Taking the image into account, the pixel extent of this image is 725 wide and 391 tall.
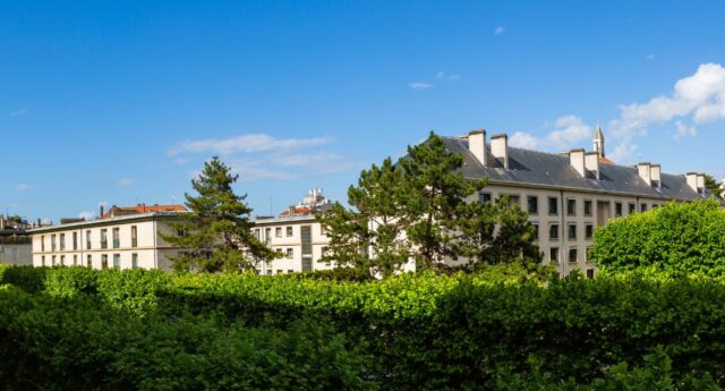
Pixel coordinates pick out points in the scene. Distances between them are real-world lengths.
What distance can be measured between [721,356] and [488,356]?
14.6ft

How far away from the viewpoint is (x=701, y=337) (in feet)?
37.5

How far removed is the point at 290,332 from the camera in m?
7.49

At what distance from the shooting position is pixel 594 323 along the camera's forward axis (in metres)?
12.1

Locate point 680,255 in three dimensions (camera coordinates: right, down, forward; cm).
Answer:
(1727, 326, 3300)

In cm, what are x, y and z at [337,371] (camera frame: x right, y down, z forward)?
(-27, 186, 642)

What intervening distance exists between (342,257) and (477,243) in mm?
7775

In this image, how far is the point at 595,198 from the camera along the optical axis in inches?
2389

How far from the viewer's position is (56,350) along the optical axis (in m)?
8.98

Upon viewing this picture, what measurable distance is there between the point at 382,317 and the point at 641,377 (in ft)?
35.6

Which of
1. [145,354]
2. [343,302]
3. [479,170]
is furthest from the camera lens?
[479,170]

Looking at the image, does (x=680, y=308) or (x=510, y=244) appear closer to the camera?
(x=680, y=308)

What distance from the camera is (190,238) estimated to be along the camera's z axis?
52.3 m

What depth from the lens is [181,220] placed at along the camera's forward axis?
60.2 m

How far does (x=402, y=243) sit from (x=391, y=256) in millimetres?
2014

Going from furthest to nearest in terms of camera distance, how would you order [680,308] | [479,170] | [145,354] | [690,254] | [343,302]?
[479,170] → [690,254] → [343,302] → [680,308] → [145,354]

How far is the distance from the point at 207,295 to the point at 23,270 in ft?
69.0

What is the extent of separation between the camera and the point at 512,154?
182ft

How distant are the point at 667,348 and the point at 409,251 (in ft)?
78.9

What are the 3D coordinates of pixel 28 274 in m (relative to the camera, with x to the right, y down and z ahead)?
(-19.76, 4.70, 35.97)

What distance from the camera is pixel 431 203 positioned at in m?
34.1
